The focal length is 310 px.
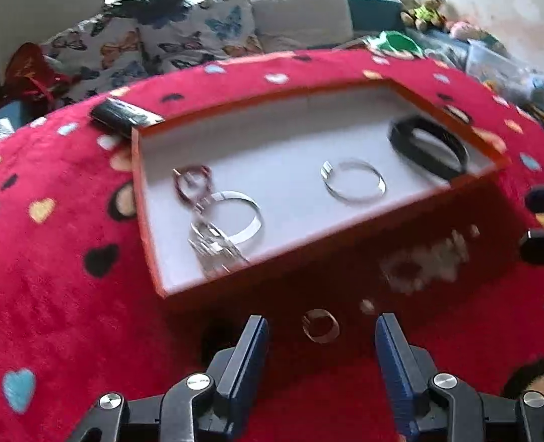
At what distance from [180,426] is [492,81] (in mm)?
1806

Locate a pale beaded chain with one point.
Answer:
[428,262]

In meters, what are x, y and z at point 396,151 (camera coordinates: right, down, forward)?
(0.116, -0.068, 0.273)

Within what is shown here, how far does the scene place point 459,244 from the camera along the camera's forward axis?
0.641ft

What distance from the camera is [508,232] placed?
202 mm

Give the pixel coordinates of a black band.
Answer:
(428,146)

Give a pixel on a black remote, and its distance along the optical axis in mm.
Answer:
(121, 116), 319 mm

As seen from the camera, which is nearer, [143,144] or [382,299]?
[382,299]

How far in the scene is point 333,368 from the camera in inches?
5.71

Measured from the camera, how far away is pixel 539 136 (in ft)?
1.099

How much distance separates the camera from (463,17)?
1.410m

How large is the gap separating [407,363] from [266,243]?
0.447 feet

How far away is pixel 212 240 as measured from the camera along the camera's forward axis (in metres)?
0.207

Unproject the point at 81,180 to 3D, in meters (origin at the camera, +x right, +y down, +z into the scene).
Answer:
(-0.192, -0.042, 0.267)

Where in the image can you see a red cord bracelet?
[191,183]

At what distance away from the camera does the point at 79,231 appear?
0.732 feet

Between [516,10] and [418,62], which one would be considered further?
[516,10]

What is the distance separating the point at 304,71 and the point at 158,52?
51.11 inches

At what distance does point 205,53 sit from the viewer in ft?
4.427

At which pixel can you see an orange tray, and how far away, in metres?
(322,239), 0.176 metres

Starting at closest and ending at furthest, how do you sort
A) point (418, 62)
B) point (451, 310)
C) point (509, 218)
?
point (451, 310), point (509, 218), point (418, 62)

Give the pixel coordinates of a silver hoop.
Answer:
(353, 179)

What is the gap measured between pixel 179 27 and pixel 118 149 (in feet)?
4.566
